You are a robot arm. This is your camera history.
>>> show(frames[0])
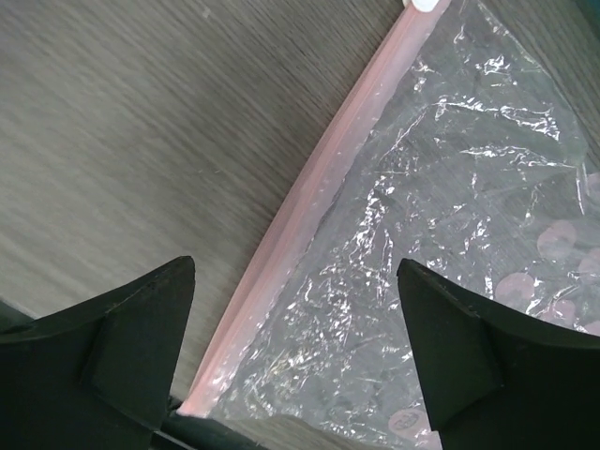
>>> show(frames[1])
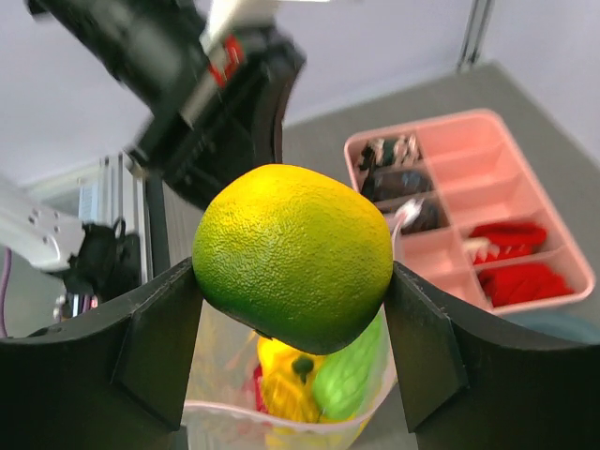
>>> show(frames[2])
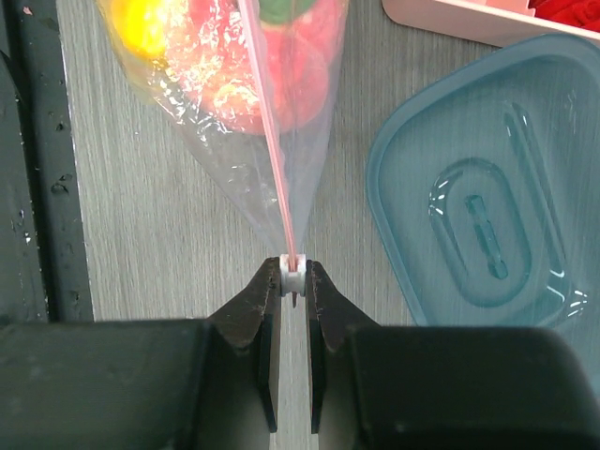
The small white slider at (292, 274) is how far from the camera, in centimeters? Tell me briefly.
The small white slider at (292, 274) sits about 13.0 cm away.
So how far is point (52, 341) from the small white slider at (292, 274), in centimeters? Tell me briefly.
Roughly 9.8 cm in a straight line.
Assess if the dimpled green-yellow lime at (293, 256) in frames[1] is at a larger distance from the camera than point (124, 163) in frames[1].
No.
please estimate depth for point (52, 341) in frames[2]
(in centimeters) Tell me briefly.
Around 3.4 cm.
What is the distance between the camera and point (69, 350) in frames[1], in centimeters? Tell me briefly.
Approximately 6.0 cm.
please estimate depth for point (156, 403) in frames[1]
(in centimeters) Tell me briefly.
That's 9.7 cm.
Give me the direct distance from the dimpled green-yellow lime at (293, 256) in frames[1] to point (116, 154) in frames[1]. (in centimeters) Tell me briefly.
roughly 76.6 cm
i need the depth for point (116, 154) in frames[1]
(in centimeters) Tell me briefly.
It's roughly 75.6 cm from the lens.
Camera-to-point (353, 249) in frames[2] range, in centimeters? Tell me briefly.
That's 39.6 cm.
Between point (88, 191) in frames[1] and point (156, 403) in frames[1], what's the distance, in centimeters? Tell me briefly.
That's roughly 73.6 cm.
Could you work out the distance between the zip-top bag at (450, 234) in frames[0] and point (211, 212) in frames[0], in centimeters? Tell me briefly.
That's roughly 13.4 cm.
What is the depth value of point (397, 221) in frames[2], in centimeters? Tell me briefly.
About 39.5 cm.
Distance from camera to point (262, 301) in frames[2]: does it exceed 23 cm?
No.
